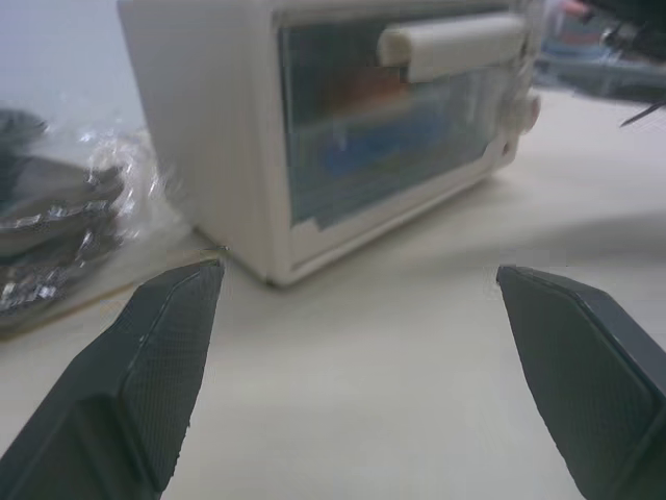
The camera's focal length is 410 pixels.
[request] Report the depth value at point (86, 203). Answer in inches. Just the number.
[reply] 10.9
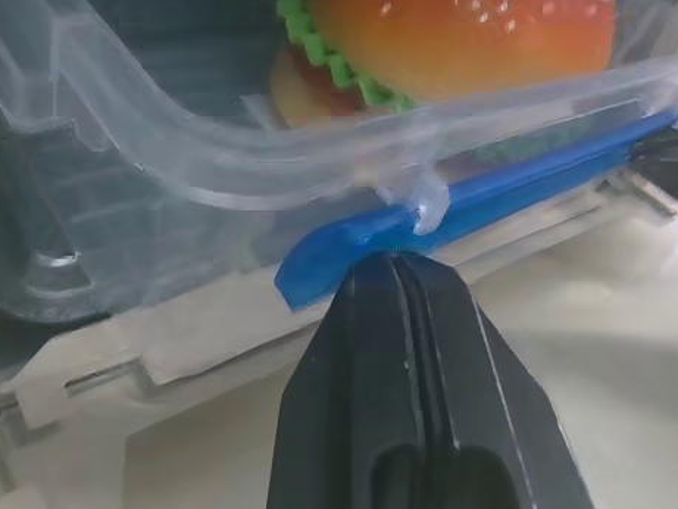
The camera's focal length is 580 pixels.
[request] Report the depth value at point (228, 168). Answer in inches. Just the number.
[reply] 3.0
